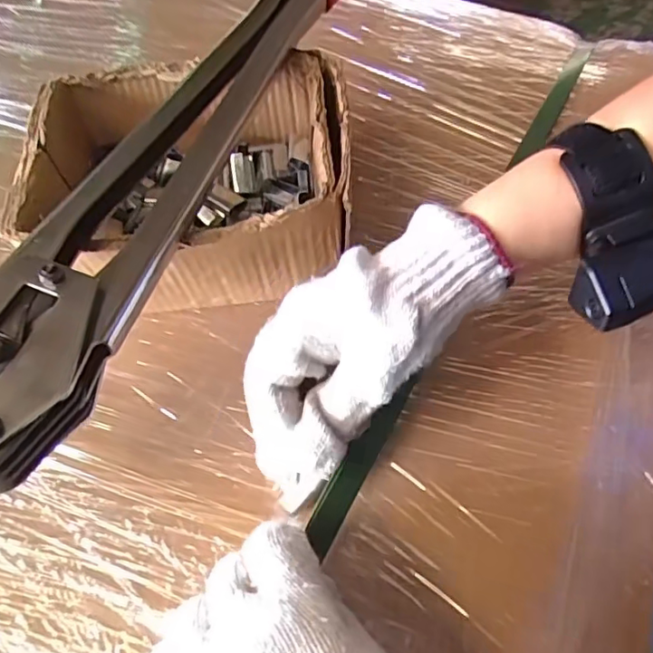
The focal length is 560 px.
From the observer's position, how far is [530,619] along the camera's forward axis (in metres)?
0.269

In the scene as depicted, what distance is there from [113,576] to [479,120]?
0.438 m

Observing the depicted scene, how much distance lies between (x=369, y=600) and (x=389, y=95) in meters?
0.420

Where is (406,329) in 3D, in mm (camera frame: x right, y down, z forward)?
(37, 1, 259)

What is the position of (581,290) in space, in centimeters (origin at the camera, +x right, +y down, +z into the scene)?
(12.5, -1.8, 27.2)

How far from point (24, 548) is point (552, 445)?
11.59 inches

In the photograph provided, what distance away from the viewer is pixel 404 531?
0.299m

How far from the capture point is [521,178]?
278 mm

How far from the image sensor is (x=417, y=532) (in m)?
0.298

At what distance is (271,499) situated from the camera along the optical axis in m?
0.312

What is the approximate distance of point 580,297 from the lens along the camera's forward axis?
0.899 feet

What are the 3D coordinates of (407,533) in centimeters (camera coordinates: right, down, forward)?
(4.3, 11.0, 29.9)

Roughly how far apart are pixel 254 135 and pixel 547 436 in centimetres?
30.8

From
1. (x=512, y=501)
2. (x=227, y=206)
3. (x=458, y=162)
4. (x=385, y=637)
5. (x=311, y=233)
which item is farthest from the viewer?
(x=458, y=162)

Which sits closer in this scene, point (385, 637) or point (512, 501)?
point (385, 637)

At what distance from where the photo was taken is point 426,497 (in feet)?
1.011

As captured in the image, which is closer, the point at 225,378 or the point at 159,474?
the point at 159,474

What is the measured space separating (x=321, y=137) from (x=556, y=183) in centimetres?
14.7

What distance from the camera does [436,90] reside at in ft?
1.676

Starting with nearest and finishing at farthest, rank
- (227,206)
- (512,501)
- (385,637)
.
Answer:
(385,637) < (512,501) < (227,206)

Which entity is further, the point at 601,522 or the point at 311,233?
the point at 311,233

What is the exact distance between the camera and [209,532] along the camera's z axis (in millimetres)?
306

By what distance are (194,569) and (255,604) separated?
0.090 meters
